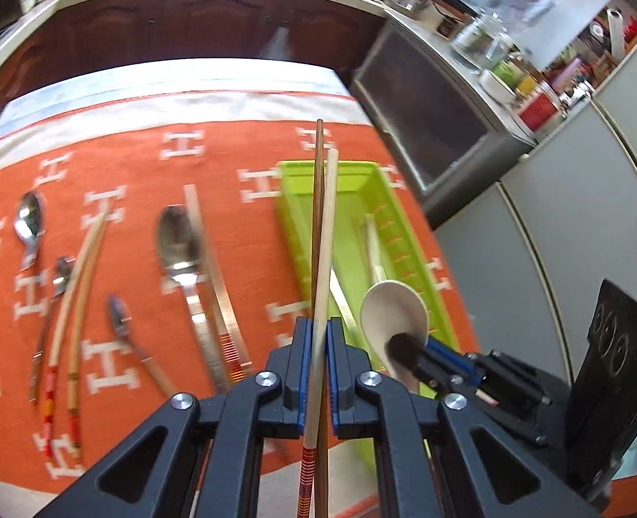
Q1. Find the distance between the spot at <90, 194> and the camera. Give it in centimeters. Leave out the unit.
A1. 20.8

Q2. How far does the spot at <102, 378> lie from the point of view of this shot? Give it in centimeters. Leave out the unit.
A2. 15.7

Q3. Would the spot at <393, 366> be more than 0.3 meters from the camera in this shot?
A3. No

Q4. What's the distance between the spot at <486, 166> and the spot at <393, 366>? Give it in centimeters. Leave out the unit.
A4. 66.3

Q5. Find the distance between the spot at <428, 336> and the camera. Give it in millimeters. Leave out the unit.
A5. 146

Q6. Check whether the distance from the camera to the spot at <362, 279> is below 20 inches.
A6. Yes

